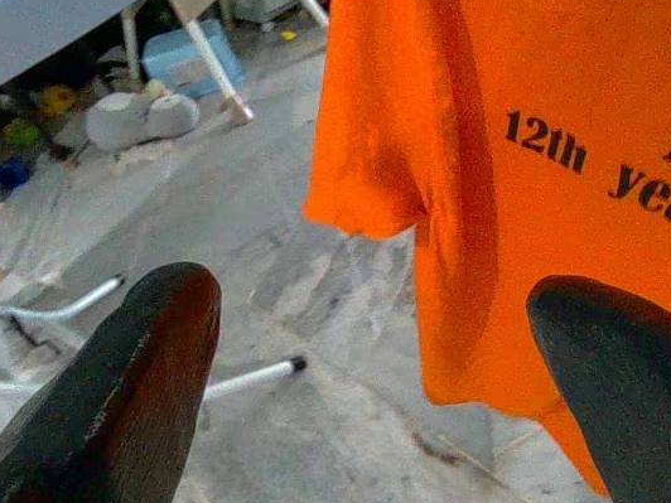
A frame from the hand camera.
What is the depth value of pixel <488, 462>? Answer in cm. 74.1 centimeters.
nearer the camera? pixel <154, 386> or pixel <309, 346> Pixel <154, 386>.
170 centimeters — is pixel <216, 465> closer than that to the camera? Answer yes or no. Yes.
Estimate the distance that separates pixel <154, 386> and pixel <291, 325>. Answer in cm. 93.2 centimeters.
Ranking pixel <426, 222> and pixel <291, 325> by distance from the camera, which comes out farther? Pixel <291, 325>.
